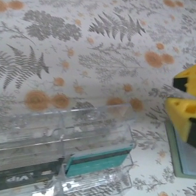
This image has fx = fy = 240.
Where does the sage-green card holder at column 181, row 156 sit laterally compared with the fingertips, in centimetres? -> 16.9 cm right
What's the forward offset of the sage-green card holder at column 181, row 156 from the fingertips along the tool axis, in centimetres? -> 23.0 cm
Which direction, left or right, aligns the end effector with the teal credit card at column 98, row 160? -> right
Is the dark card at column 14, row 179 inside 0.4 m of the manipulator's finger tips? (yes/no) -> yes
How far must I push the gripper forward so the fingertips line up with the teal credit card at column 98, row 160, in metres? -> 0.157 m
